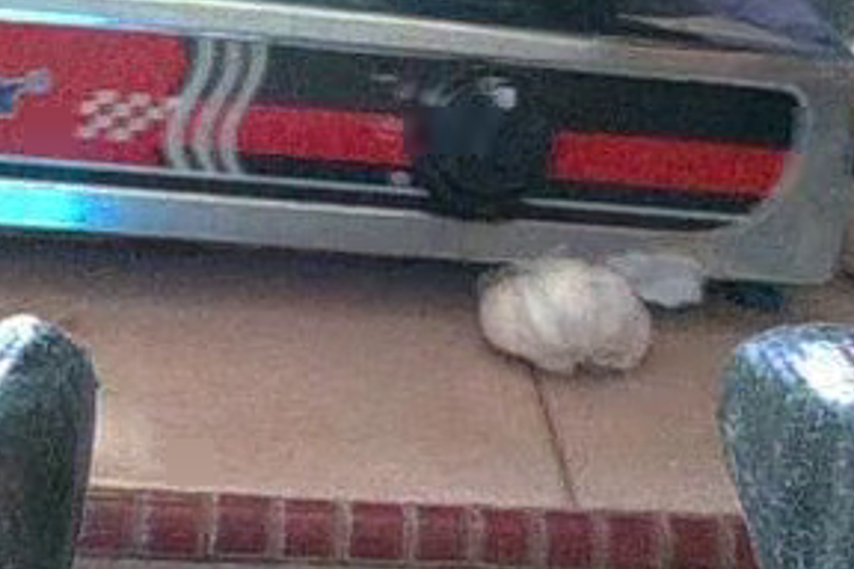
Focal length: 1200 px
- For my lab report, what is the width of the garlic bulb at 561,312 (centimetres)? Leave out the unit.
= 3.7
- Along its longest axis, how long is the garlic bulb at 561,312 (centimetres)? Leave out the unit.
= 5.4
